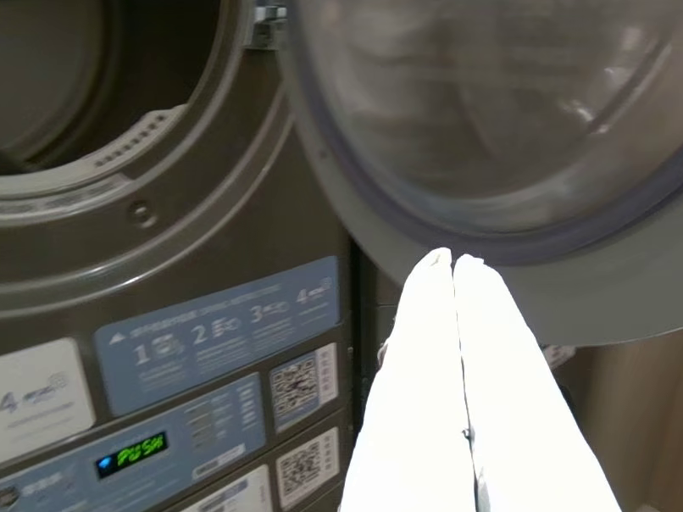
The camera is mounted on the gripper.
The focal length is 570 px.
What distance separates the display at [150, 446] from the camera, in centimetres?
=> It's about 56.5 cm away.
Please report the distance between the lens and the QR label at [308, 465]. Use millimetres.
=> Around 766 mm.
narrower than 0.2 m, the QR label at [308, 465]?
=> yes
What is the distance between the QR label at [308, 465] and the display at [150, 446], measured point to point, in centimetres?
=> Estimated: 24.9 cm.
